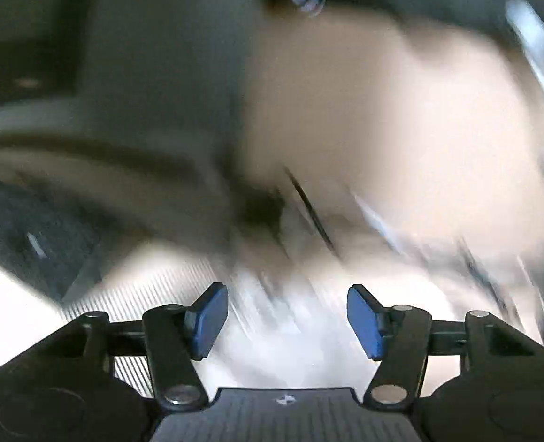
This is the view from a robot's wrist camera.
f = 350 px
Question: What's the depth of the point at (293,28) in this frame?
A) 747 mm
B) 1489 mm
C) 2969 mm
D) 375 mm
Answer: D

Question: What's the depth of the point at (473,302) in this frame?
A) 259 mm
B) 383 mm
Answer: B

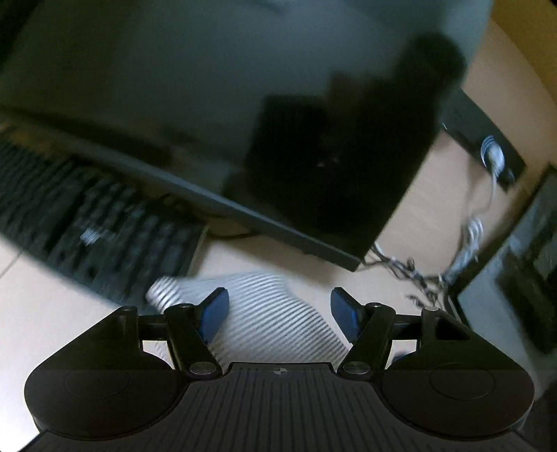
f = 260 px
Question: What's the depth of the point at (164,127) in this frame?
A) 408 mm
B) 211 mm
C) 788 mm
D) 109 mm
Answer: B

Question: What's the depth of the point at (240,220) in this frame?
A) 253 mm
B) 121 mm
Answer: A

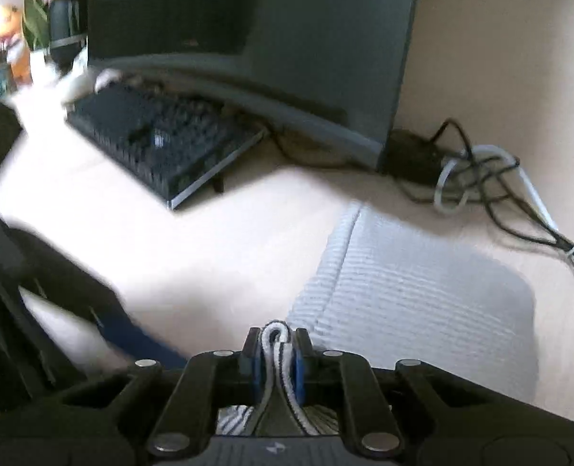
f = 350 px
Question: What's the depth of the point at (432,213) in this frame?
A) 143 mm
B) 228 mm
C) 89 mm
D) 365 mm
Answer: D

Question: What's the depth of the point at (325,234) in this frame?
A) 154 mm
B) 72 mm
C) 34 mm
D) 330 mm
Answer: D

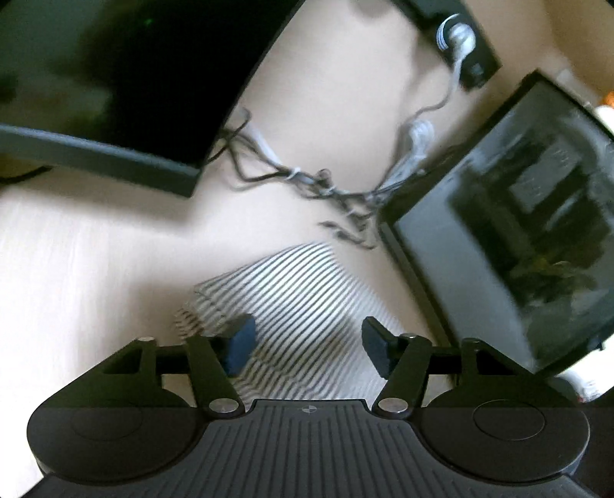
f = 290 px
Question: What's the depth of the point at (241,137) in this frame?
A) 236 mm
B) 492 mm
C) 341 mm
Answer: C

Question: What's the depth of the point at (156,268) in this frame?
A) 316 mm
B) 196 mm
Answer: B

